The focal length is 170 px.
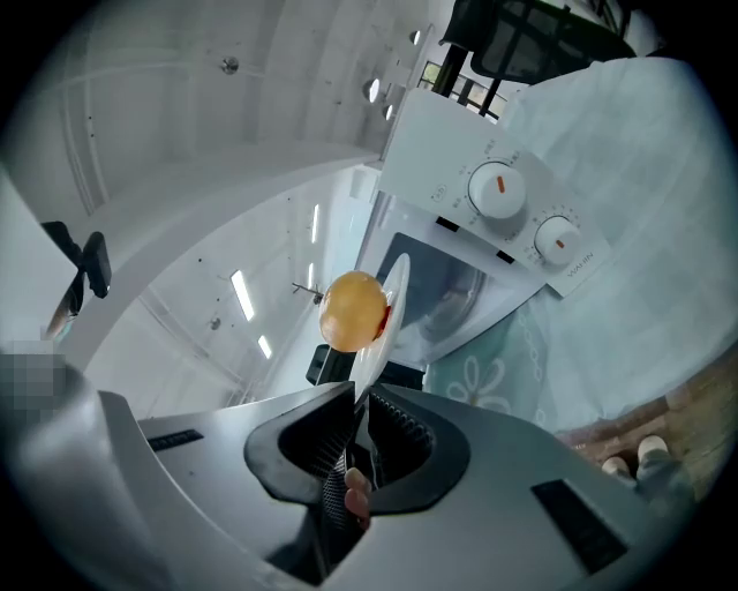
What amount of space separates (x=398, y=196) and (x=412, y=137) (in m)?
0.044

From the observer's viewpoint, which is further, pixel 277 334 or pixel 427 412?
pixel 277 334

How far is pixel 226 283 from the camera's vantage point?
289.4cm

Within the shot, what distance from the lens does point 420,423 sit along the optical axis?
0.061 meters

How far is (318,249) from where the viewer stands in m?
5.584

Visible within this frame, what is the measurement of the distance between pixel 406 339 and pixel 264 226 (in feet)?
13.401

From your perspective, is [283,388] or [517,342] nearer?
[517,342]

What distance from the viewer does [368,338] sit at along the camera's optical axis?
0.141 m

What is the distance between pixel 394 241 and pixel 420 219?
38mm

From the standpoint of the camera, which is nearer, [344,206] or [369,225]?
[369,225]

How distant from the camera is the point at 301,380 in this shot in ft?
15.129

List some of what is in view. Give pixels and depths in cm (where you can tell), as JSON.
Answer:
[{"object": "control knobs", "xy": [498, 191], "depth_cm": 8.7}, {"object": "plate", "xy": [394, 313]}]

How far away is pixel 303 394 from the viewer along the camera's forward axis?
0.272ft

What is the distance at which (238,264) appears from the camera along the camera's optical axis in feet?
9.965

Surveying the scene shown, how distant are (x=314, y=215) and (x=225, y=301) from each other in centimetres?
335.1

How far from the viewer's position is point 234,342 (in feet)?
11.744

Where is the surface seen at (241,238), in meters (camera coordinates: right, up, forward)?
(-2.417, 1.134, 2.874)

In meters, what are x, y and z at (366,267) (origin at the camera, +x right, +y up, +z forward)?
(0.000, 0.038, 0.222)
